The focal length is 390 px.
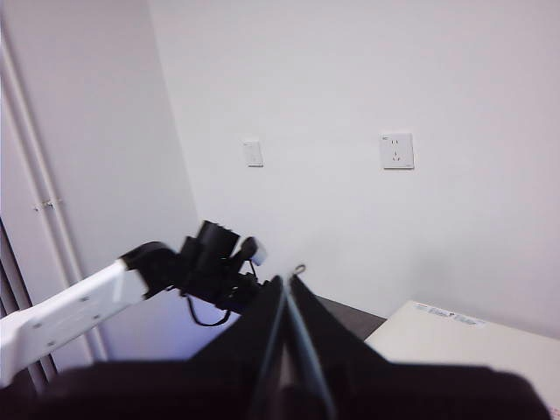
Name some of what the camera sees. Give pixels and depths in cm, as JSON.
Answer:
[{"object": "white wall", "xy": [394, 87], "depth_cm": 90.5}]

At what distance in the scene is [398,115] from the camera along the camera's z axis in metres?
0.920

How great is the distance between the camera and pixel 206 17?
126.0 cm

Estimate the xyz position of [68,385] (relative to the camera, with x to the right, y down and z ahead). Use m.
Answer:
(-0.029, 0.024, 0.053)

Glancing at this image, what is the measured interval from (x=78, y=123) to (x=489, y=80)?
49.66 inches

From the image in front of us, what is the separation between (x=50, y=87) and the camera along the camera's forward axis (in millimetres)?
1297

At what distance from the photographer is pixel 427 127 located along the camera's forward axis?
882mm

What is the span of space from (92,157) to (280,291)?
148.3 centimetres

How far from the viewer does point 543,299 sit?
83.0 centimetres

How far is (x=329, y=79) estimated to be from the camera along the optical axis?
1016mm

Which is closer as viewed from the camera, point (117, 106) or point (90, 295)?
point (90, 295)

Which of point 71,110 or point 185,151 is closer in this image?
point 71,110

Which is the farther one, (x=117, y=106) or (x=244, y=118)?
(x=117, y=106)

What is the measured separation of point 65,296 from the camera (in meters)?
0.482

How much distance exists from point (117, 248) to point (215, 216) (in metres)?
0.386

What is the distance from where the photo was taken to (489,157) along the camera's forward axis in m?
0.815

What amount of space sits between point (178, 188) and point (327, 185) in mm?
749

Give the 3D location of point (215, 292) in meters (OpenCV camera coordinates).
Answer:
(-0.102, 0.120, 0.562)
